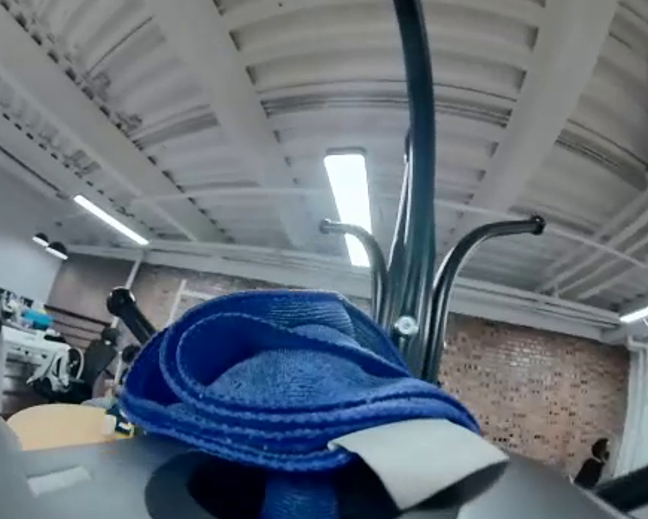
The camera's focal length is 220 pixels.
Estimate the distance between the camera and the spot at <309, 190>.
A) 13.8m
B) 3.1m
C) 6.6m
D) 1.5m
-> D)
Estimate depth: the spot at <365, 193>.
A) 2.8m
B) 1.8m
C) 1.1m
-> C)
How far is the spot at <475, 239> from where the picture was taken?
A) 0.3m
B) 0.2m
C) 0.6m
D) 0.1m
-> B)
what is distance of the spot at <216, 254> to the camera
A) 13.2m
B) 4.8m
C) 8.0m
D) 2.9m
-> D)
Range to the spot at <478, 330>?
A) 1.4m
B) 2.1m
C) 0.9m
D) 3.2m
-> B)
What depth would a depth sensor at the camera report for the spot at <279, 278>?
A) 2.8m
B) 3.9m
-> A)
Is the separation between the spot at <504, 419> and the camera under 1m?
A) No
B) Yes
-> A)
